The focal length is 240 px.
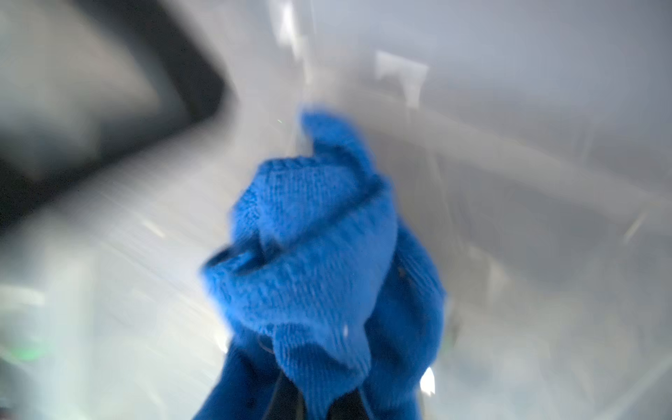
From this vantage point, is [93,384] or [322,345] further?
[93,384]

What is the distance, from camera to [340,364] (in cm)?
6.5

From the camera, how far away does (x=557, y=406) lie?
4.09 inches

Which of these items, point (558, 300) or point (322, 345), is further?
point (558, 300)

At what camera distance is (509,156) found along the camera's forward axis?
0.084 m

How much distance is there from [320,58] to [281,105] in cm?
2.4

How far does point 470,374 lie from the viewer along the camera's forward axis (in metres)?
0.114

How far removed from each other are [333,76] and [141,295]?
19.2 centimetres

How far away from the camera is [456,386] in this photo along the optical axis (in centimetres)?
11.8

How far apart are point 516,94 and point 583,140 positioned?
1.00 inches

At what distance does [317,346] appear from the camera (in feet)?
0.219

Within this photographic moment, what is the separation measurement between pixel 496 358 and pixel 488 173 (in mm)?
80

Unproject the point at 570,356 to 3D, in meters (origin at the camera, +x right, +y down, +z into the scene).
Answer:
(0.100, 0.056, 0.097)

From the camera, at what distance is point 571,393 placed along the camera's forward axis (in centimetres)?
10.1

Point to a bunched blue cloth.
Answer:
(313,254)

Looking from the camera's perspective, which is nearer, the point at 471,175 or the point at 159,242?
the point at 471,175

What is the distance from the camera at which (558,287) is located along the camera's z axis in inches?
3.60

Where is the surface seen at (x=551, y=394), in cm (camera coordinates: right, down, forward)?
(9.9, 7.5, 10.3)
